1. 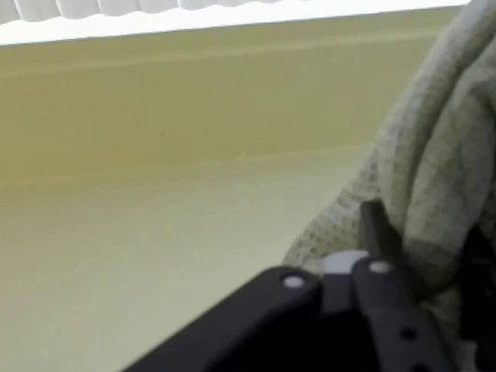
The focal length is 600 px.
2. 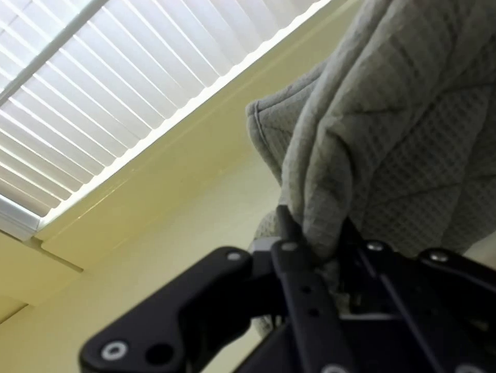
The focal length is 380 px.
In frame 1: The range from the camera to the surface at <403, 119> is 13.4 cm.
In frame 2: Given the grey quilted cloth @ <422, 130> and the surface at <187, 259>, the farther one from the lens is the surface at <187, 259>.
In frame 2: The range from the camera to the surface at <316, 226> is 13.7 cm.
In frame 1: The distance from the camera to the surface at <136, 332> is 29.6 cm.
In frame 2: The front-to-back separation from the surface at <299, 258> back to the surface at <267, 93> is 32.5 cm.
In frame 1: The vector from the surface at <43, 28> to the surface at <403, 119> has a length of 25.3 cm.
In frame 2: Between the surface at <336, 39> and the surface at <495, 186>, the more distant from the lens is the surface at <336, 39>.
